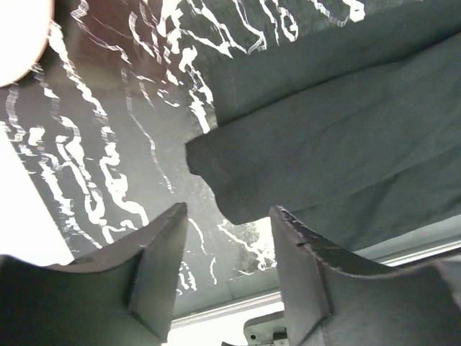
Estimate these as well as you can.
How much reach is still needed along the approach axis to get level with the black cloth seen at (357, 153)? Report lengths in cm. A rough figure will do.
8 centimeters
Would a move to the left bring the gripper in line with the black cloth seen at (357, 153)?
no
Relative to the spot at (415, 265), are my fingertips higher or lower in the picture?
higher
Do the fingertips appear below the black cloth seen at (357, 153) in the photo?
yes
